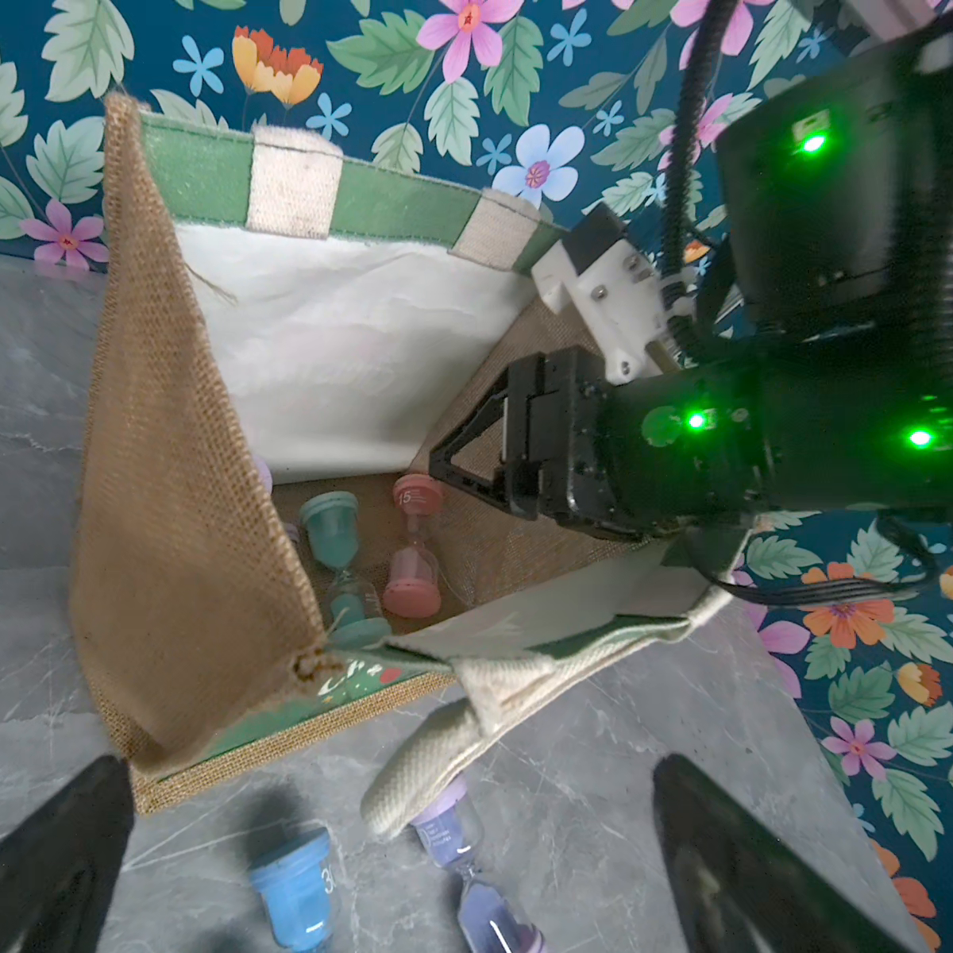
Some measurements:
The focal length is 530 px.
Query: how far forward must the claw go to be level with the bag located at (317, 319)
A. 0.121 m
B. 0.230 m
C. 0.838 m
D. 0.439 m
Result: B. 0.230 m
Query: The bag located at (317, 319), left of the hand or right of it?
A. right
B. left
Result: B. left
